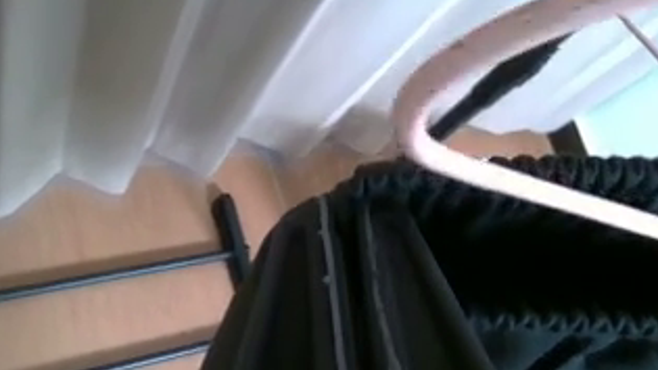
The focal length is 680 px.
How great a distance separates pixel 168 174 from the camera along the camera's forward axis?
1366 mm

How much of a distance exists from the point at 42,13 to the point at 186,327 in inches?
24.79

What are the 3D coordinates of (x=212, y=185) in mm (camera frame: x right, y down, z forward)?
(-241, 2, 1388)

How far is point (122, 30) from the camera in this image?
924 mm

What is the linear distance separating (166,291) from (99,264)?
0.13m

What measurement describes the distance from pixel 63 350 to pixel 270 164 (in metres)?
0.58

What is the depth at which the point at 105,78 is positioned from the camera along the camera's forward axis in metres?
1.01

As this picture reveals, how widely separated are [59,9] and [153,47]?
13.5 cm

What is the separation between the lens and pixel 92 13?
0.92m

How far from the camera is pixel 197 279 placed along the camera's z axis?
4.204ft

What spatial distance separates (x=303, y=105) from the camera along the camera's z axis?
1.30 metres

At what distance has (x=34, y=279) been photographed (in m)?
1.16

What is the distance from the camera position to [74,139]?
3.769ft

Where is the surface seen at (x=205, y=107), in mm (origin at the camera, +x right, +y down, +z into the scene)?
(-220, -135, 1216)

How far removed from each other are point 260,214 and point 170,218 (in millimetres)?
185

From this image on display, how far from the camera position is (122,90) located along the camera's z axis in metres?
1.02

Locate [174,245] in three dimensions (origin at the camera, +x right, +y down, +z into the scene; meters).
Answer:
(-0.299, 0.118, 1.295)
